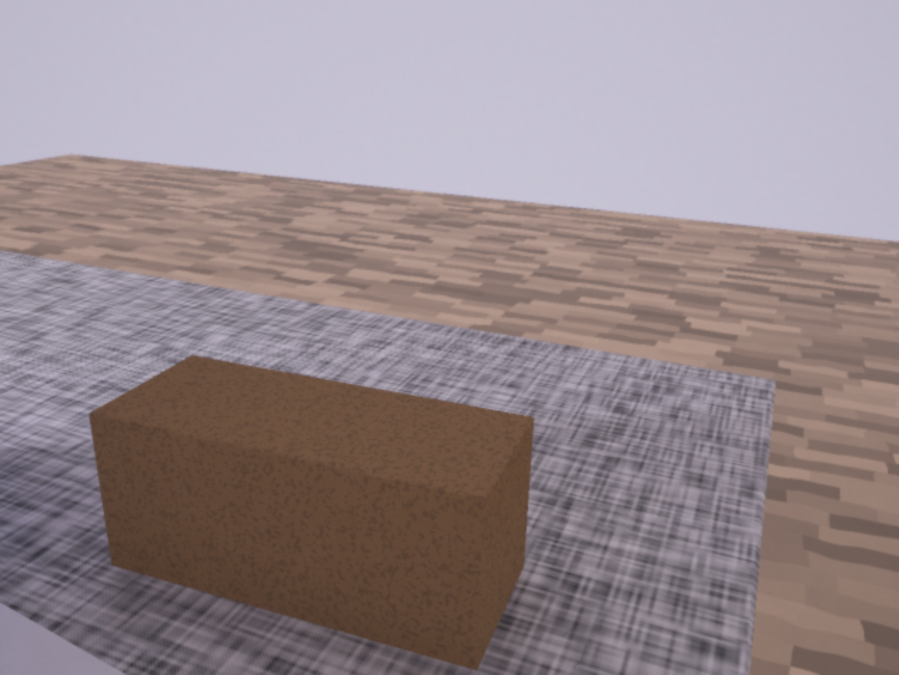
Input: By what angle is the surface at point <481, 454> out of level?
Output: 0 deg.
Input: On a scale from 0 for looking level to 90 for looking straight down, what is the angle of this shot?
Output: 21 deg.
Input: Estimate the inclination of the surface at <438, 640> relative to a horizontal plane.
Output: 90 deg.
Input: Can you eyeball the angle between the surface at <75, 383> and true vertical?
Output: 90 deg.
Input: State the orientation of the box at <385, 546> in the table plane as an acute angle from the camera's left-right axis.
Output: 20 deg.
